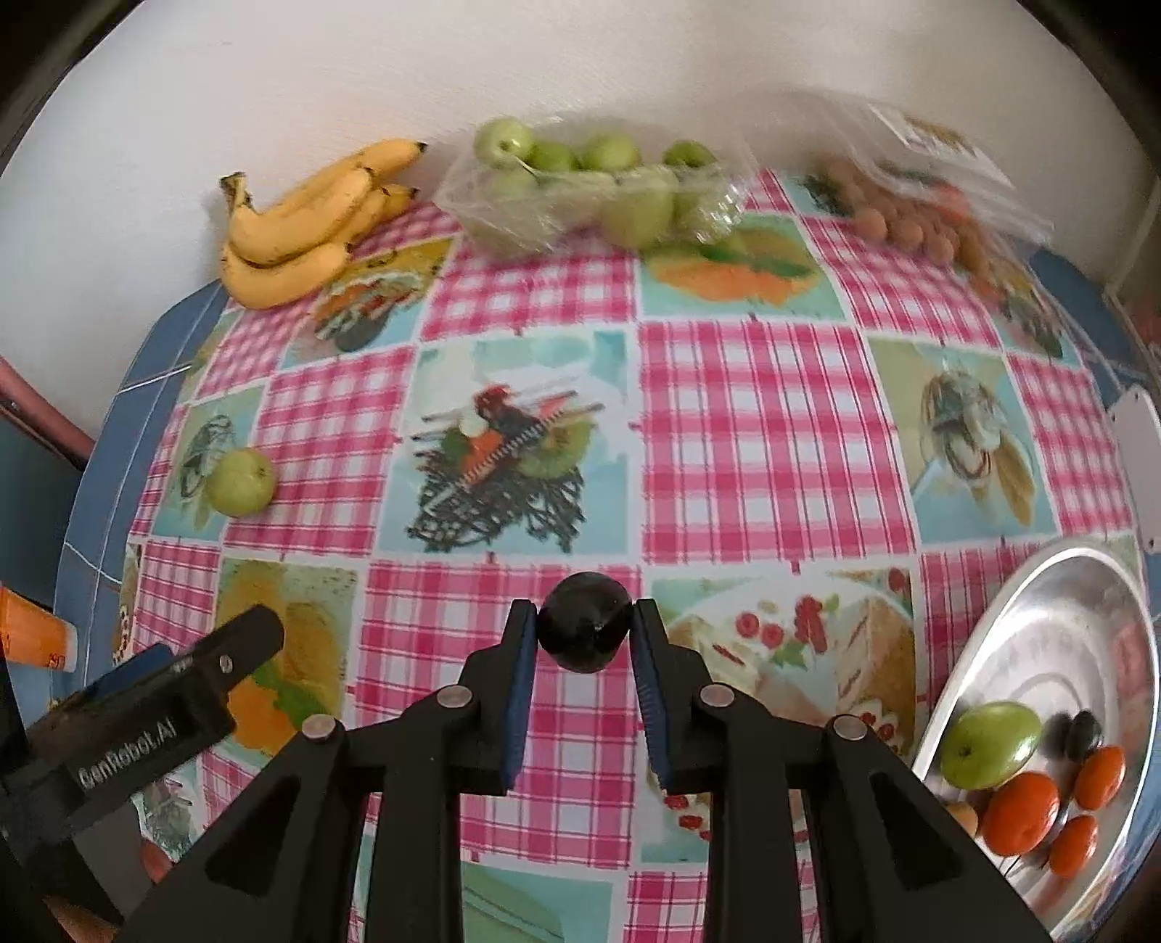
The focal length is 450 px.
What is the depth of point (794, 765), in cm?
6.1
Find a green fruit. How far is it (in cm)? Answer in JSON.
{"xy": [506, 142], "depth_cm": 22.2}
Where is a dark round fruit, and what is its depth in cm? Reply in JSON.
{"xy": [586, 614], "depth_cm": 10.9}
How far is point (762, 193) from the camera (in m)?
0.256
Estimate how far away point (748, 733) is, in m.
0.064
